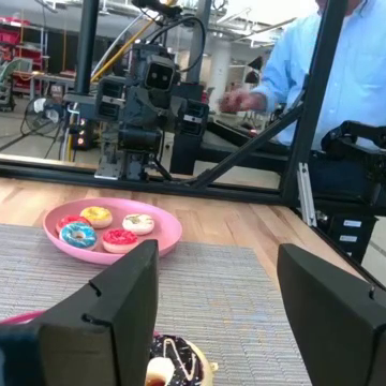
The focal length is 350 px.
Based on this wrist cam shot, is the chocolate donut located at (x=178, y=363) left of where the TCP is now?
Yes.

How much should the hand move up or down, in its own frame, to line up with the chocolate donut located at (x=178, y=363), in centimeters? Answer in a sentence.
That's 13.5 centimeters down, gripper frame.

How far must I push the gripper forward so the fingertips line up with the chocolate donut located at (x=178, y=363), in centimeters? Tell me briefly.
About 8.9 centimeters, forward only.

